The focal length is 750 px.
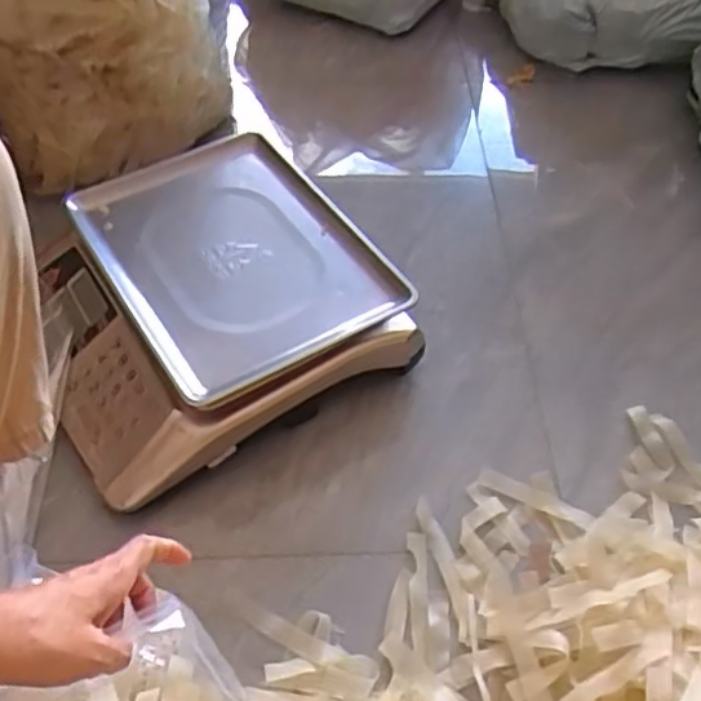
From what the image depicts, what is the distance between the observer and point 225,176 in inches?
33.39

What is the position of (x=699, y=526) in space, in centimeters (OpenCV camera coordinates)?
(30.5, 15.4, 65.2)

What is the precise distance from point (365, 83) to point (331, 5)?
0.429 feet

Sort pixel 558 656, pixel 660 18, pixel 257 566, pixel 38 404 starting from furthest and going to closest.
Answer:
pixel 660 18 → pixel 257 566 → pixel 558 656 → pixel 38 404

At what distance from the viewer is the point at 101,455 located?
704mm

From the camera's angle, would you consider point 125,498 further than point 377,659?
Yes

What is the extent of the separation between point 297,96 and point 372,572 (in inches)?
39.75

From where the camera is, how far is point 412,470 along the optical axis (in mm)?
722

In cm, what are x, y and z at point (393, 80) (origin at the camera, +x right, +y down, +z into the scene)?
(6.9, -43.8, 122.3)

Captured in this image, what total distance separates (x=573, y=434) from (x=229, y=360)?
34.4 centimetres

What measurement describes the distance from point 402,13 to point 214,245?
0.551 m

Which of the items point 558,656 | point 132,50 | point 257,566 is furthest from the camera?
point 132,50

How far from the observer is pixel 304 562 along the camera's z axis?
2.187 ft

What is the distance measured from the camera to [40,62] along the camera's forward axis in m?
0.833

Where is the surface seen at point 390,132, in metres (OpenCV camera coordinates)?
(0.072, -0.391, 1.350)

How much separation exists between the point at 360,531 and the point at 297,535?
0.189ft

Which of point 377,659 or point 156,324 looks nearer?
point 377,659

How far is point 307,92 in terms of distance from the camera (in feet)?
4.523

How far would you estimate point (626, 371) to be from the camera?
77.9 cm

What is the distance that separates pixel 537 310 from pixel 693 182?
33.7 centimetres

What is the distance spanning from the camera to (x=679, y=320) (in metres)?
0.818

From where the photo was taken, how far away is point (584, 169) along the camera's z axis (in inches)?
39.85
